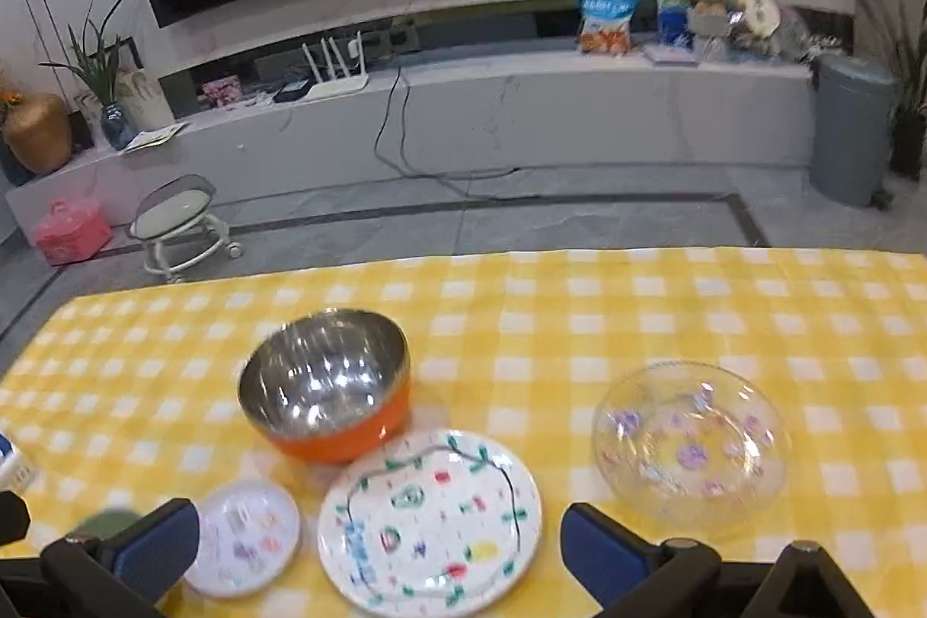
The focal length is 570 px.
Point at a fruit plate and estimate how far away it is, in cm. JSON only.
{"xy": [688, 443], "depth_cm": 36.4}
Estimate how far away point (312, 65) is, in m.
1.722
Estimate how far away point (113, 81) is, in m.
1.824
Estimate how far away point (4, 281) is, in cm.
211.8
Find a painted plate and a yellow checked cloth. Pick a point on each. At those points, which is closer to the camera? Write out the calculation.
Painted plate: pixel (430, 525), depth ≈ 36.7 cm
Yellow checked cloth: pixel (130, 353), depth ≈ 61.7 cm
Compare the depths: 36.7 < 61.7
Closer to the camera: painted plate
